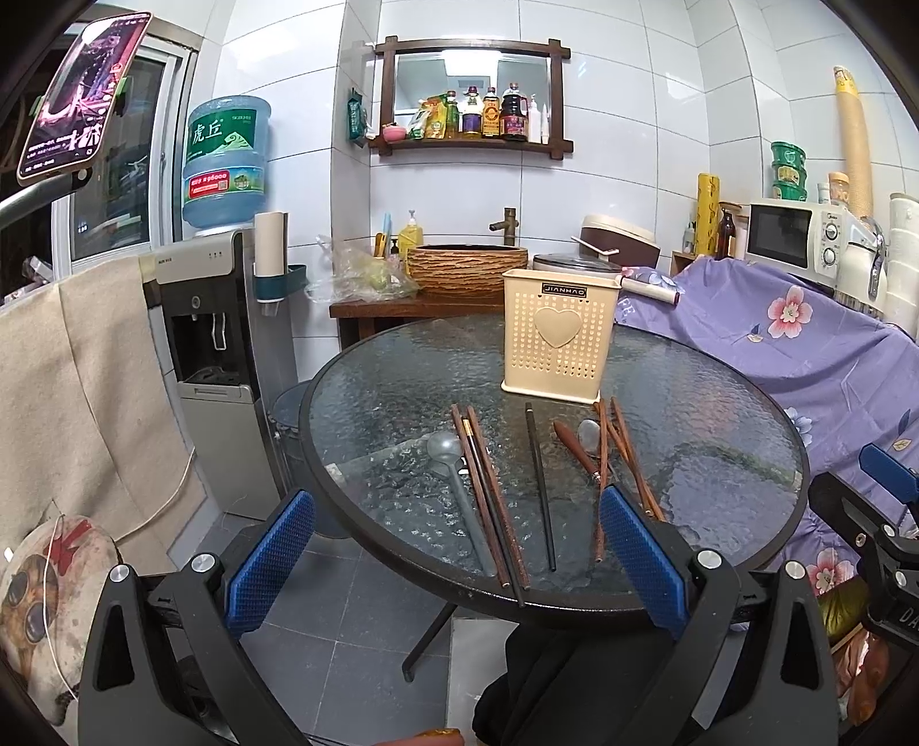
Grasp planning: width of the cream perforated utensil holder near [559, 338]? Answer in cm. Just about 13.2 cm.
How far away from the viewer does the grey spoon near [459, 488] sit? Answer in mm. Estimated at 302 mm.
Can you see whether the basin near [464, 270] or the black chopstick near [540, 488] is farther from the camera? the basin
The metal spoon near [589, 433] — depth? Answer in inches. About 14.1 in.
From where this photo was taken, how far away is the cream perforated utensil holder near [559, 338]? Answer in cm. Around 41.7 cm.
